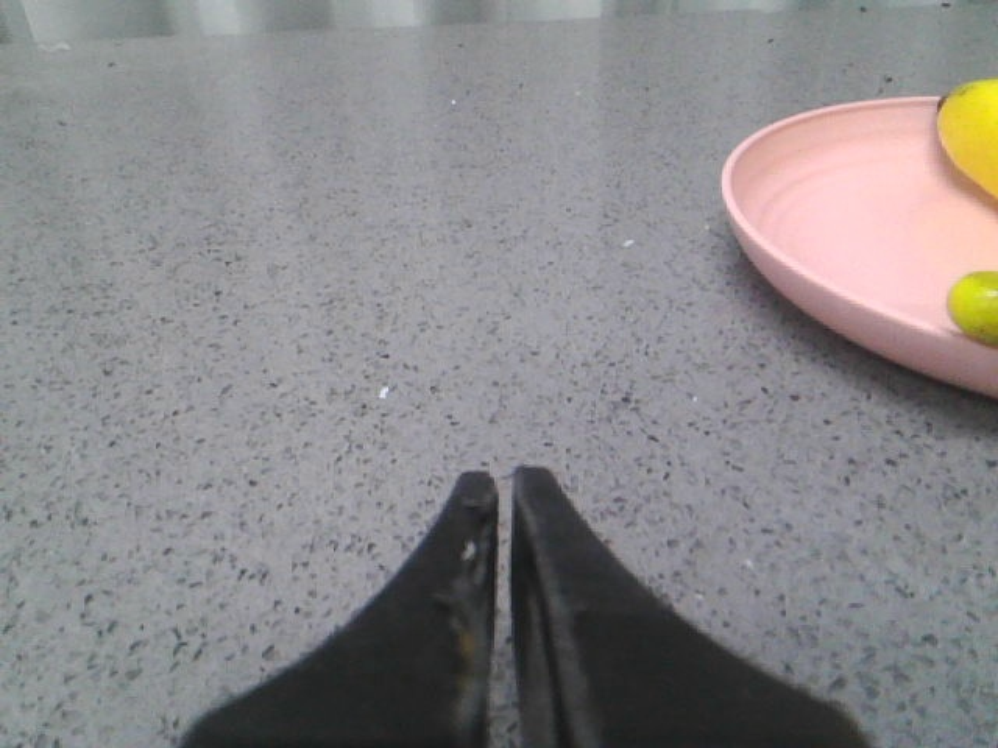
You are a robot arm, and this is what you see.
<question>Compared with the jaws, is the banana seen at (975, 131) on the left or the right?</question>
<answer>right</answer>
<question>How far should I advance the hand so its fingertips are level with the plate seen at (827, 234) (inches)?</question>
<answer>7.1</answer>
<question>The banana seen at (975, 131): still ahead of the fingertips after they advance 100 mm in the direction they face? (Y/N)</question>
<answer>Y</answer>
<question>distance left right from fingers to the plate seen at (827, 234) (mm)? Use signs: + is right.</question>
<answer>122</answer>
